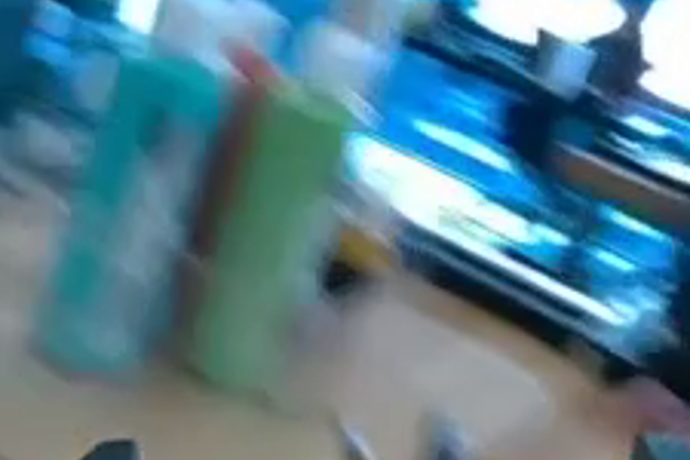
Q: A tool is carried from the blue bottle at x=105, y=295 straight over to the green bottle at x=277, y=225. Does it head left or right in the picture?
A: right
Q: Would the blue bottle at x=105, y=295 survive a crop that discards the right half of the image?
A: yes
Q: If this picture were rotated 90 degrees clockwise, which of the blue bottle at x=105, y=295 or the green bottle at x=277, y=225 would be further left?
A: the blue bottle
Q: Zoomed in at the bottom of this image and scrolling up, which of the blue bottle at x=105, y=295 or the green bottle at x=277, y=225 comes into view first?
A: the blue bottle
